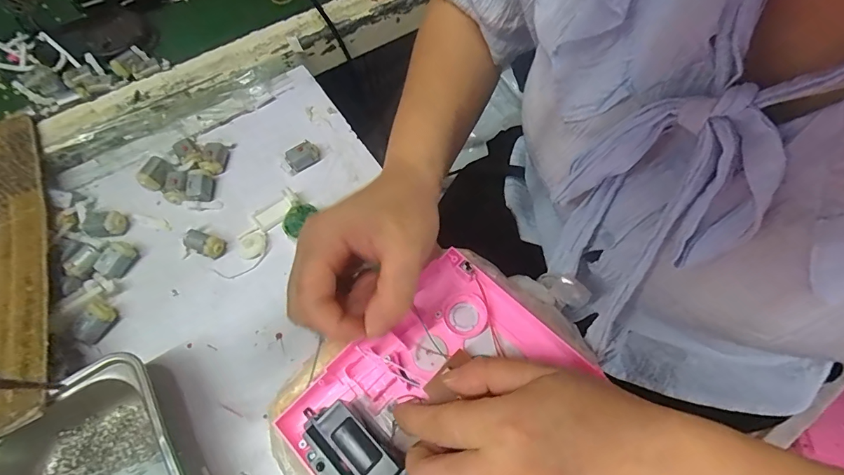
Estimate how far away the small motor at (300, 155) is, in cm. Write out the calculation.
Opposite edges: (286, 165), (318, 147)
Physical size ≈ 3.3 cm
Apparent size = √((318 − 286)² + (165 − 147)²) = 37 px
Focal length ≈ 410 px
Depth = focal length × physical size ÷ apparent size = 410 × 3.3 ÷ 37 = 36.6 cm
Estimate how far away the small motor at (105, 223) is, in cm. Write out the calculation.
Opposite edges: (80, 224), (130, 225)
Physical size ≈ 4.2 cm
Apparent size = √((130 − 80)² + (225 − 224)²) = 50 px
Depth = focal length × physical size ÷ apparent size = 410 × 4.2 ÷ 50 = 34.4 cm
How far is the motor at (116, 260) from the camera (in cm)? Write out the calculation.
Opposite edges: (129, 243), (103, 276)
Physical size ≈ 3.4 cm
Apparent size = √((129 − 103)² + (276 − 243)²) = 42 px
Depth = focal length × physical size ÷ apparent size = 410 × 3.4 ÷ 42 = 33.2 cm
